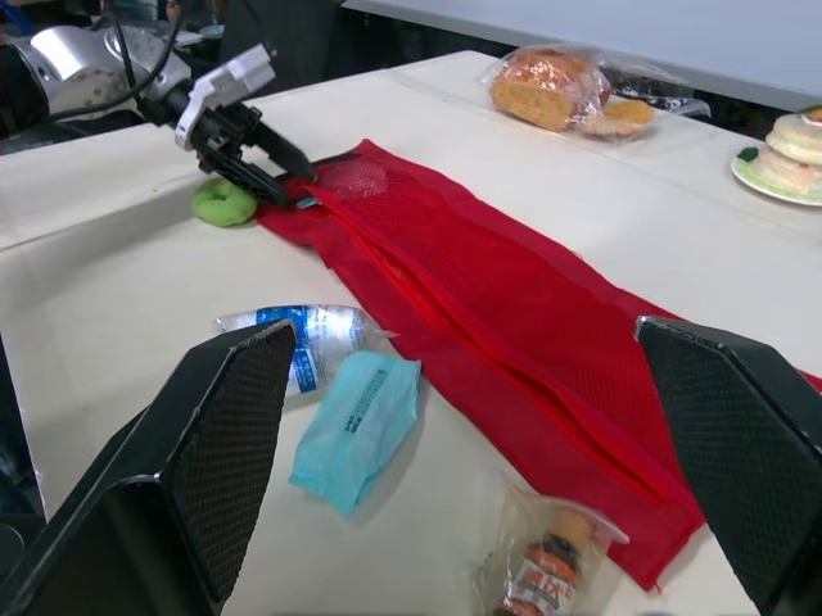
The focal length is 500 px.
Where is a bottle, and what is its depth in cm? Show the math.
Position in the image: (543, 584)
Opposite edges: (524, 558), (576, 586)
Apparent size = √((576 - 524)² + (586 - 558)²) = 59 px
True size ≈ 2.3 cm
Depth = focal length · true size / apparent size = 500 · 2.3 / 59 = 19.5 cm
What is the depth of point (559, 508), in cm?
23.0
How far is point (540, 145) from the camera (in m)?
0.616
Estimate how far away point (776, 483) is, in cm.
6.4
